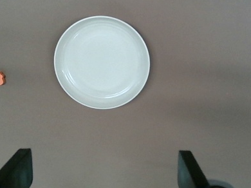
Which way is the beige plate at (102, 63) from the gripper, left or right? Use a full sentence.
Relative to my fingers, the beige plate at (102, 63) is on my left.

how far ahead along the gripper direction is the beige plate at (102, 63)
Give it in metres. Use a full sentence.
Depth-wise, along the approach, the beige plate at (102, 63) lies in front of the fingers by 0.377 metres.

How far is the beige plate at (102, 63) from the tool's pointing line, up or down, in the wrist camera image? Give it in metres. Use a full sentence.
According to the wrist camera, the beige plate at (102, 63) sits relative to the claw's center line at 0.021 metres up.

